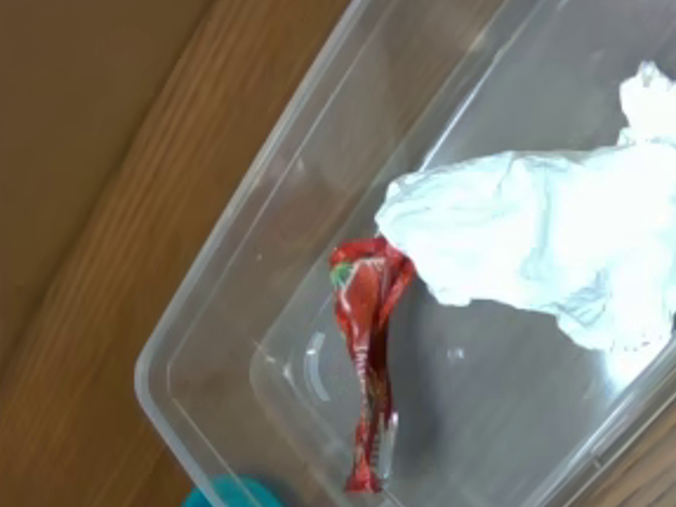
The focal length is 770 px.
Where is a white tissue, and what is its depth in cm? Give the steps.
Location: (578, 236)
Endpoints: (550, 155), (640, 347)
Size in pixels = sqrt((640 - 550)^2 + (347 - 155)^2) = 212 px
Real size ≈ 9.4 cm
Depth = focal length * real size / size in pixels = 770 * 9.4 / 212 = 34.1 cm
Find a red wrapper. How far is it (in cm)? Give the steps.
Location: (368, 265)
Endpoints: (372, 239), (372, 491)
Size in pixels = 491 - 239 = 252 px
Real size ≈ 13.2 cm
Depth = focal length * real size / size in pixels = 770 * 13.2 / 252 = 40.3 cm
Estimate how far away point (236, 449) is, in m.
0.47
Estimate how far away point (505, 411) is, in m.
0.40
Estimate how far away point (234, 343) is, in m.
0.42
